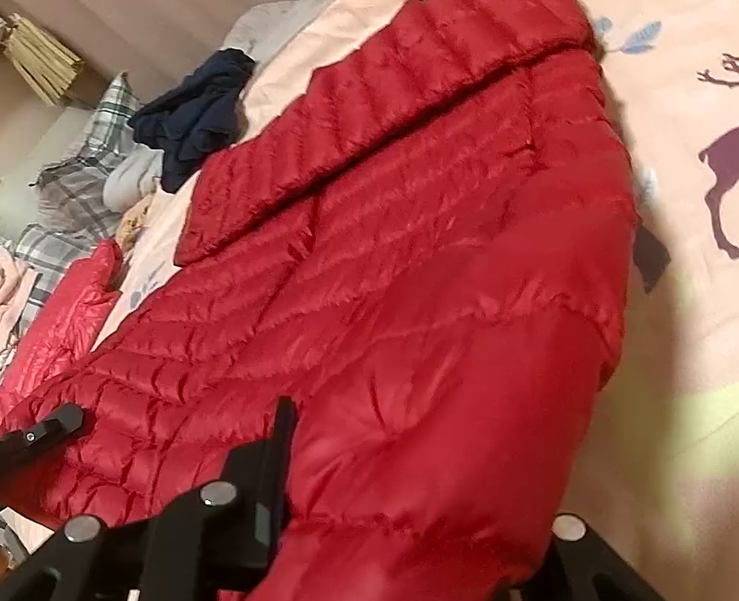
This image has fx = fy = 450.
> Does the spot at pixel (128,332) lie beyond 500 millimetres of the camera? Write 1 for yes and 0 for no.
0
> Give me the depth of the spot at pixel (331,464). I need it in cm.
8 centimetres.
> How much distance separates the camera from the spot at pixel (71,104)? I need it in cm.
The camera is 153 centimetres from the spot at pixel (71,104).
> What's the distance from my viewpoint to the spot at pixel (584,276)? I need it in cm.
Somewhere near 9 centimetres.
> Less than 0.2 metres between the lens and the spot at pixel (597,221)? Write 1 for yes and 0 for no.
1
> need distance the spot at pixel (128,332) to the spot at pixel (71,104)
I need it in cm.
The distance is about 187 centimetres.
